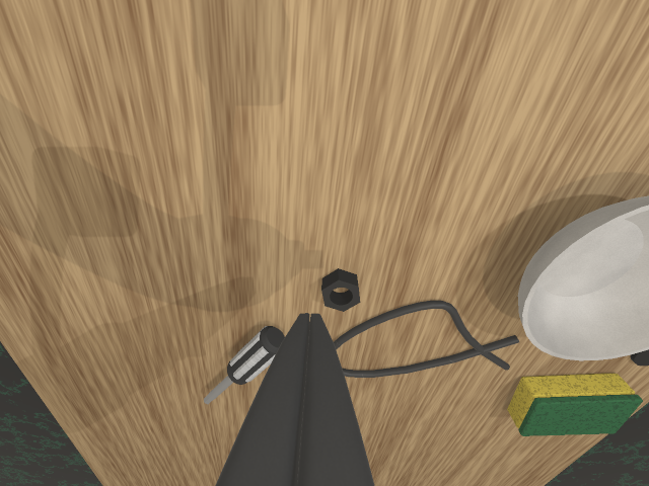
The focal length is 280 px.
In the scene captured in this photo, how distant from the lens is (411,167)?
0.536 ft

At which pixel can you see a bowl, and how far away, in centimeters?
(591, 286), 20.2 centimeters

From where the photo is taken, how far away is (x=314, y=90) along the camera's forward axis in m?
0.144

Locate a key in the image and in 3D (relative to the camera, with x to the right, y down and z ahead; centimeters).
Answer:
[641,358], at (27.3, 10.0, 24.3)

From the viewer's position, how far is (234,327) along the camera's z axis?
0.767 ft

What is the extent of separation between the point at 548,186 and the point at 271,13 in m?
0.178

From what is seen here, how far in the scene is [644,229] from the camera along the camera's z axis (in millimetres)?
177

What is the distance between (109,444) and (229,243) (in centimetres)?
34.8

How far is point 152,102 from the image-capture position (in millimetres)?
148

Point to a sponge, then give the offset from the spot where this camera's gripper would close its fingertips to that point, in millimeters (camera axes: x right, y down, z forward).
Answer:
(572, 404), offset (217, 100, 104)

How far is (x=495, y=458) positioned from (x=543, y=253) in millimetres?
330

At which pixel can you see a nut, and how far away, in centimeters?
(344, 297), 20.8 centimeters

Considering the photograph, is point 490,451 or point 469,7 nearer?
point 469,7

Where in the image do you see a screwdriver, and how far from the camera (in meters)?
[249,359], 0.218 meters

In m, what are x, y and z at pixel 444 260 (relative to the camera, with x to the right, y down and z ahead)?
(0.084, 0.012, 0.197)

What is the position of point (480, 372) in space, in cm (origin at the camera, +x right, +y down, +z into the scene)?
(14.4, 12.0, 26.0)

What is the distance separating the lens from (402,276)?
205 mm

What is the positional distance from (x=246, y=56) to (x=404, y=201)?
0.115 metres

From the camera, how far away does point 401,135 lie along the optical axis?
0.154 m

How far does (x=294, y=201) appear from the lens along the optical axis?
17.5 centimetres

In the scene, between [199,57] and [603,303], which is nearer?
[199,57]
